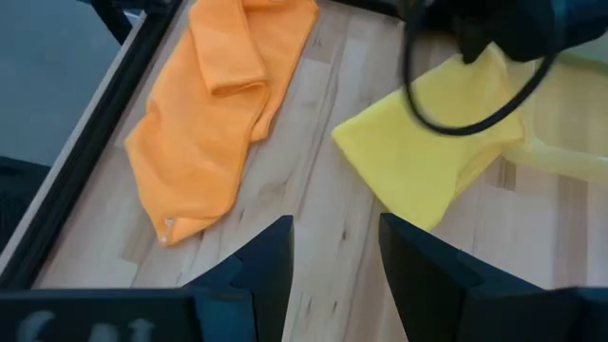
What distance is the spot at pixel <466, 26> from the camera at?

I'd estimate 26.5 cm.

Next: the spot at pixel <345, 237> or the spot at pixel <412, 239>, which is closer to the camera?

That's the spot at pixel <412, 239>.

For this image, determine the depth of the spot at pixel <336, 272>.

It's 33.4 cm away.

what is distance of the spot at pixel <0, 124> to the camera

122.9 cm or so.

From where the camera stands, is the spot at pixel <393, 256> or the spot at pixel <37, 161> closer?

Looks like the spot at pixel <393, 256>.

